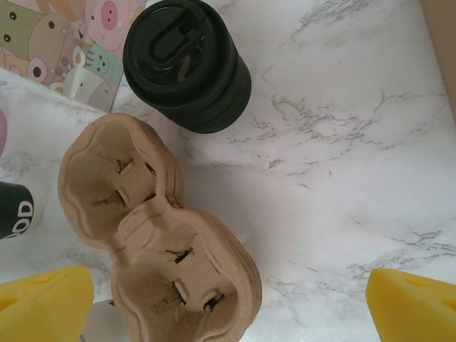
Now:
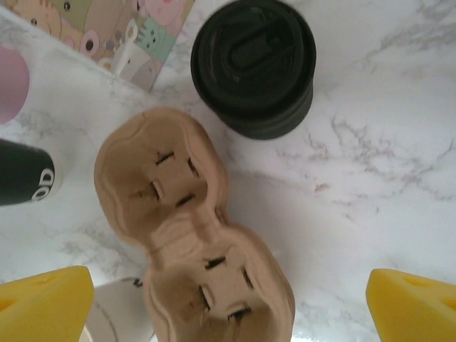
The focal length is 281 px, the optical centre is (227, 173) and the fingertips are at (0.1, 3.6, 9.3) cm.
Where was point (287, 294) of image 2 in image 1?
[246, 266]
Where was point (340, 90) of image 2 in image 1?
[274, 72]
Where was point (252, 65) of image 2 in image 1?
[171, 55]
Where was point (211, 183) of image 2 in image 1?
[159, 171]
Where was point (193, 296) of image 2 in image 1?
[166, 292]
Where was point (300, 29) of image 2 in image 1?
[204, 13]
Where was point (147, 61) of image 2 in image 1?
[101, 84]
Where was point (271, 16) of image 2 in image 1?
[178, 10]
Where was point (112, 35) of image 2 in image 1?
[59, 61]
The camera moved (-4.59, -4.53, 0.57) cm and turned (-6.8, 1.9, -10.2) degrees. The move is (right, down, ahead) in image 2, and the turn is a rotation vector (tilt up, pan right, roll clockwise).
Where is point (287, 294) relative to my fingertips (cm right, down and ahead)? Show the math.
Match in image 1: (246, 266)
Lens distortion: small
Without the rotation = (246, 266) rotated by (6.8, -1.9, 10.2) degrees = (223, 231)
Disparity in x = 223 - 287 = -64 px
Pixels from centre = 223 - 227 = -4 px
Depth = (focal length * move right - pixels from centre * move ahead) / disparity = (281 * (-4.59) - (-4) * 0.57) / (-64) = (-1289.79 - (-2.28)) / (-64) = -1287.51 / (-64) = 20.1 cm
Right of the camera = (x - centre x) * depth / focal length = (287 - 227) * 20.1 / 281 = 4.3 cm
Down from the camera = (y - centre y) * depth / focal length = (294 - 173) * 20.1 / 281 = 8.7 cm
From the fingertips = (right, down, depth) - fingertips = (4.3, 8.7, 20.1) - (0.1, 3.6, 9.3) = (4.2, 5.1, 10.8) cm
Between the fingers? no
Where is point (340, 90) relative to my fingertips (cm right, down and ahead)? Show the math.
Match in image 1: (274, 72)
Lens distortion: small
Without the rotation = (274, 72) rotated by (6.8, -1.9, 10.2) degrees = (287, 43)
Disparity in x = 287 - 340 = -53 px
Pixels from centre = 287 - 227 = 60 px
Depth = (focal length * move right - pixels from centre * move ahead) / disparity = (281 * (-4.59) - 60 * 0.57) / (-53) = (-1289.79 - 34.2) / (-53) = -1323.99 / (-53) = 25.0 cm
Right of the camera = (x - centre x) * depth / focal length = (340 - 227) * 25.0 / 281 = 10.1 cm
Down from the camera = (y - centre y) * depth / focal length = (90 - 173) * 25.0 / 281 = -7.4 cm
From the fingertips = (right, down, depth) - fingertips = (10.1, -7.4, 25.0) - (0.1, 3.6, 9.3) = (10.0, -11.0, 15.7) cm
Between the fingers? no
